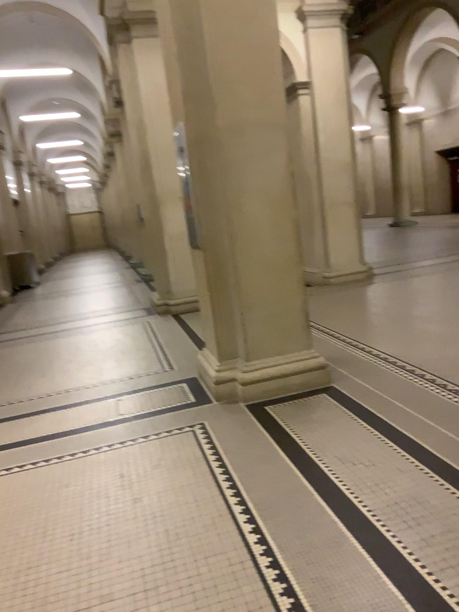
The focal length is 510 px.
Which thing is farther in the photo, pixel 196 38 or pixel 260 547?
pixel 196 38

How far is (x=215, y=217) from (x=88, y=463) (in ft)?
6.20

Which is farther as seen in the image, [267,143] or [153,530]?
[267,143]

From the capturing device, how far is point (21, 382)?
4.97m

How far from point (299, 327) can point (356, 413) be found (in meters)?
0.83

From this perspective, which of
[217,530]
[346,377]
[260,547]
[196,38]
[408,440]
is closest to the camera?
[260,547]

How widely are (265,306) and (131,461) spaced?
1.47m

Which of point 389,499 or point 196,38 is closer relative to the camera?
point 389,499

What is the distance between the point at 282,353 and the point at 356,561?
200cm

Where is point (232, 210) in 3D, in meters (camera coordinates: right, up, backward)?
(0.03, 0.64, -3.68)

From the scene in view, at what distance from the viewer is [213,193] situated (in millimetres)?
3682

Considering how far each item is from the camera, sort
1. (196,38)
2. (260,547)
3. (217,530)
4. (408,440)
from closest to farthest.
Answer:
(260,547), (217,530), (408,440), (196,38)

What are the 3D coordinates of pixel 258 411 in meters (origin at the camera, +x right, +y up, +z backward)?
(0.21, -0.80, -3.61)

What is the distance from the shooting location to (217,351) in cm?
404

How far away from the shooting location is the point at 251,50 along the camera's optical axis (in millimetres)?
3506

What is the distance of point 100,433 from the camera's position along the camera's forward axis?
140 inches

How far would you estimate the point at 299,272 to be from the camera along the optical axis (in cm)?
387

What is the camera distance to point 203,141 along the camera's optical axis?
11.9ft

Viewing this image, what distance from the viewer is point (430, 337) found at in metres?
4.61

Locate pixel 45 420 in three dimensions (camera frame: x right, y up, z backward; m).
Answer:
(-1.42, -0.94, -3.92)

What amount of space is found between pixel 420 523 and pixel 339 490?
0.42m

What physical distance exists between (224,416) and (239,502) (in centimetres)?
112

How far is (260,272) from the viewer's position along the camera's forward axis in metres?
3.76
